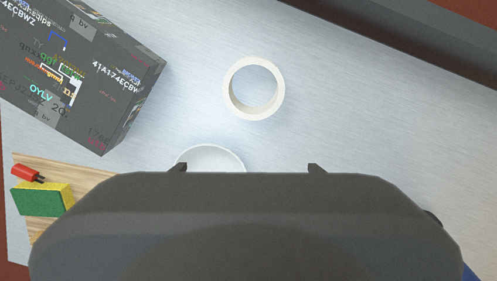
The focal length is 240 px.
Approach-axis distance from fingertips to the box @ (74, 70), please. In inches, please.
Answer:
9 inches
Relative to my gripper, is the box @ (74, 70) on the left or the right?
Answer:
left
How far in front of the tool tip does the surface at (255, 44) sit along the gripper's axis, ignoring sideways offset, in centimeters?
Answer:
29 centimeters
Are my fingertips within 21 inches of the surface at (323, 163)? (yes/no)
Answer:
yes
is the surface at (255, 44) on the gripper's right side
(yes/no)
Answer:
yes
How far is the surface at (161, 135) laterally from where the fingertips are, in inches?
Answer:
left by 6 inches
